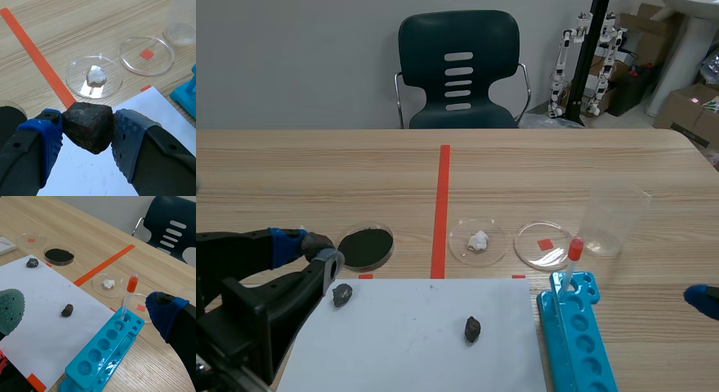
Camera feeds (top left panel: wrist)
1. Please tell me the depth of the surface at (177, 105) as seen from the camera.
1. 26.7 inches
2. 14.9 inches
2
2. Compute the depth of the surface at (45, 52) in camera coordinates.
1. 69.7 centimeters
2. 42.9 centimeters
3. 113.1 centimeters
2
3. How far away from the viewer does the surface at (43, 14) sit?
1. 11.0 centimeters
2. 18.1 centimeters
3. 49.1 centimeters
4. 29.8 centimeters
3
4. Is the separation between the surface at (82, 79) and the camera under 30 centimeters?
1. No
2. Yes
1
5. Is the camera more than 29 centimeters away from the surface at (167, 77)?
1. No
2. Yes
2
